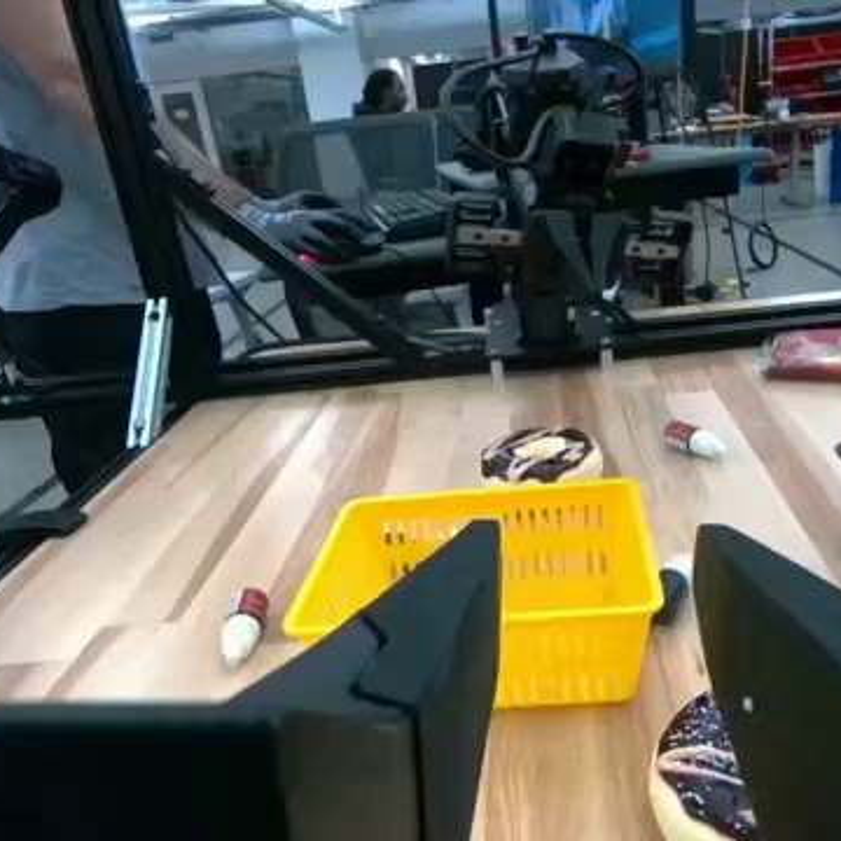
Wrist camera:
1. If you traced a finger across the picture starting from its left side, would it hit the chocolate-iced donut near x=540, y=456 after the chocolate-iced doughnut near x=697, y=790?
no
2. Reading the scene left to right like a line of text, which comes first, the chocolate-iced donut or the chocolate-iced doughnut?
the chocolate-iced donut
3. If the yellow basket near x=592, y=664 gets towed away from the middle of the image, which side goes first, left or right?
right
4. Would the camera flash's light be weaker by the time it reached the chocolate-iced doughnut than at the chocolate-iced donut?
no
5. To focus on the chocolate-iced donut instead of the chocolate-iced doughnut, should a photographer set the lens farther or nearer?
farther
